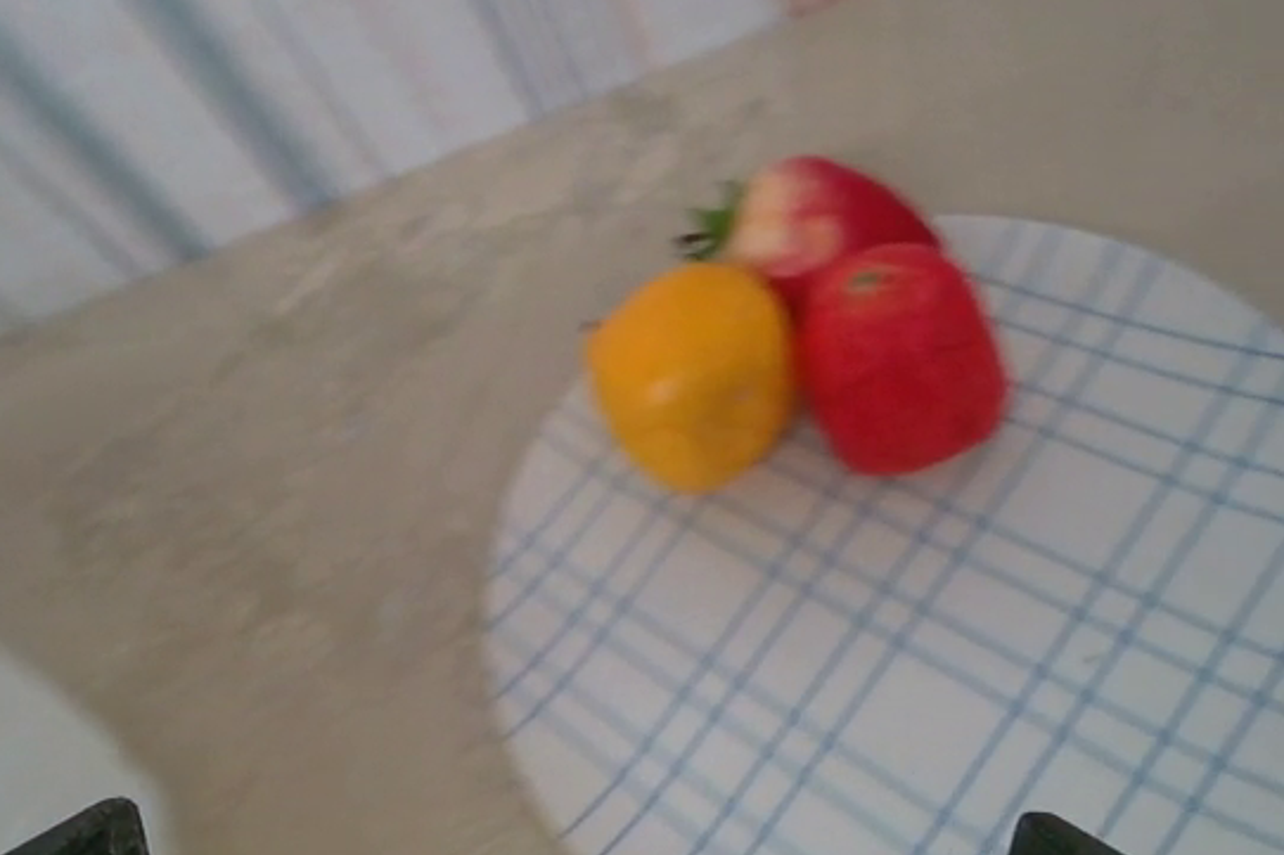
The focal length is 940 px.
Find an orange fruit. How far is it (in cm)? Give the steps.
Pixel: (692, 370)
Opposite edges: (612, 432), (785, 317)
Size in pixels = sqrt((785 - 612)**2 + (432 - 317)**2) = 208 px
Real size ~ 6.1 cm
Distance = focal length * real size / size in pixels = 940 * 6.1 / 208 = 27.6 cm
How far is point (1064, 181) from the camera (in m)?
0.32
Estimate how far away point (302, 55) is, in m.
0.42
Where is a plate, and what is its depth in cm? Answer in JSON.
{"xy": [792, 690], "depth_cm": 27.5}
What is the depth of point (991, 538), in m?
0.27
